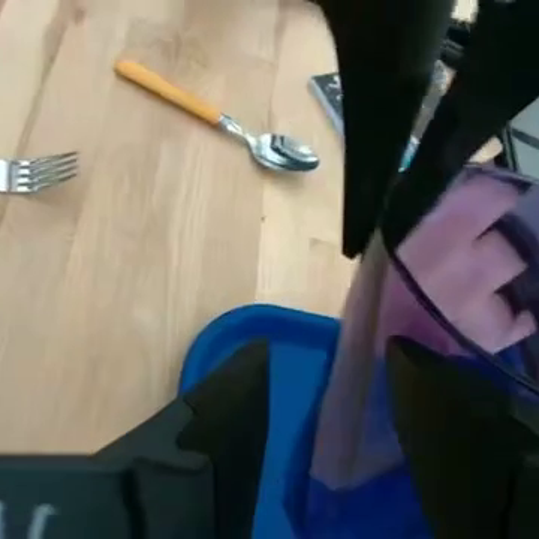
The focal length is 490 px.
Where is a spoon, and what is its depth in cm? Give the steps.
Location: (280, 151)
Edge pixels: (141, 86), (312, 169)
Size in the image = sqrt((312 - 141)**2 + (169 - 86)**2) = 190 px
True size ~ 16.4 cm
Depth = focal length * true size / size in the image = 490 * 16.4 / 190 = 42.3 cm
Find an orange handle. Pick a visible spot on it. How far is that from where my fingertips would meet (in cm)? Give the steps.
Where the fingertips would meet: pixel (327, 354), depth ~ 10.9 cm
Orange handle: pixel (131, 69), depth ~ 41.0 cm
Ahead = object depth - fingertip depth = 41.0 - 10.9 = 30.1 cm
Right of the fingertips ~ -13.8 cm
Down from the fingertips ~ -19.1 cm
Distance = sqrt(ahead**2 + right**2 + down**2) = sqrt(30.1**2 + (-13.8)**2 + (-19.1)**2) = 38.2 cm
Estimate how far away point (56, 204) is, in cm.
34.5
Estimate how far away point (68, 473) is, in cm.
3.4
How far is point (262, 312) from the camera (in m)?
0.359
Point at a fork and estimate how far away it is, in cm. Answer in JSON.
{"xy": [24, 177], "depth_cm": 34.1}
